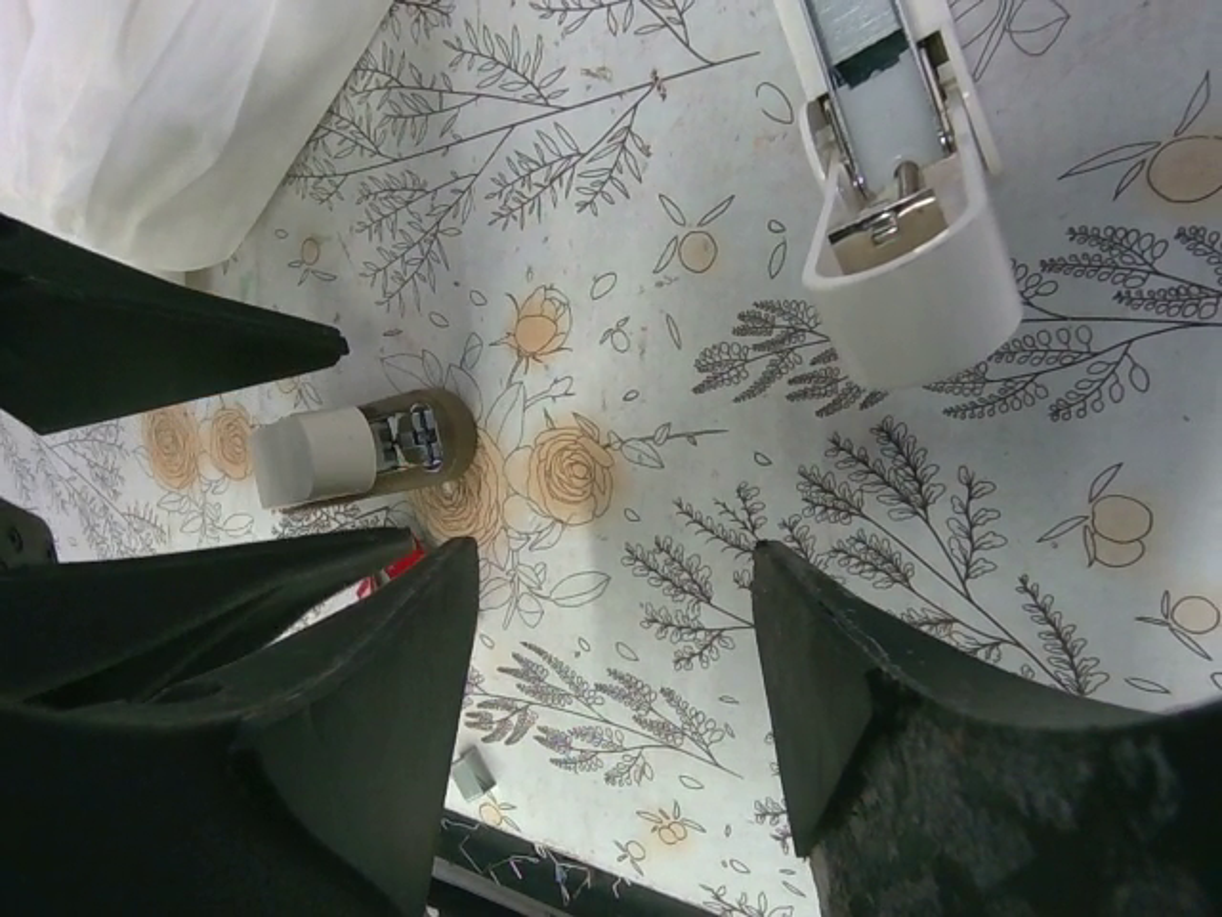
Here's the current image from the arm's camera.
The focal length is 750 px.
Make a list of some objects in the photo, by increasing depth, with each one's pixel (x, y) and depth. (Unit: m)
1. white plastic device: [907, 270]; 0.080 m
2. white cloth: [147, 134]; 0.198 m
3. small gray block: [468, 772]; 0.228 m

